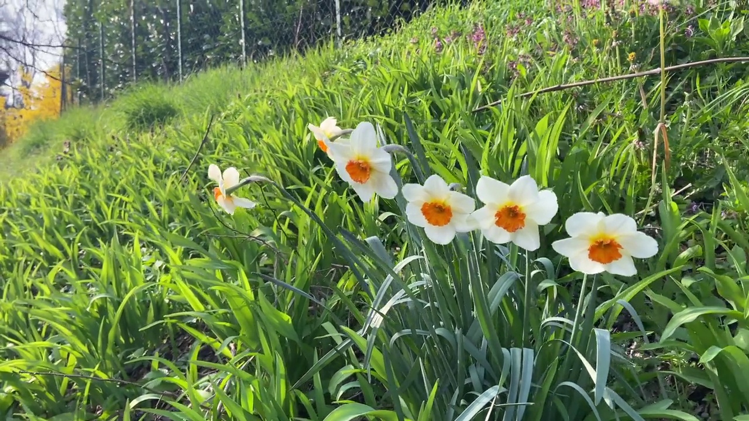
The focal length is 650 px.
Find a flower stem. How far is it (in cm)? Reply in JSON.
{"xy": [526, 303], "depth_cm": 48.9}
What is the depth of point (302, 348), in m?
0.61
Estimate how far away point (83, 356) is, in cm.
68.7
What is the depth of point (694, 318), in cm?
50.2
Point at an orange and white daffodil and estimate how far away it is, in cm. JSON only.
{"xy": [604, 244], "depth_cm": 43.0}
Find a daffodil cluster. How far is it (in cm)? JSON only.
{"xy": [459, 207], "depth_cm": 44.7}
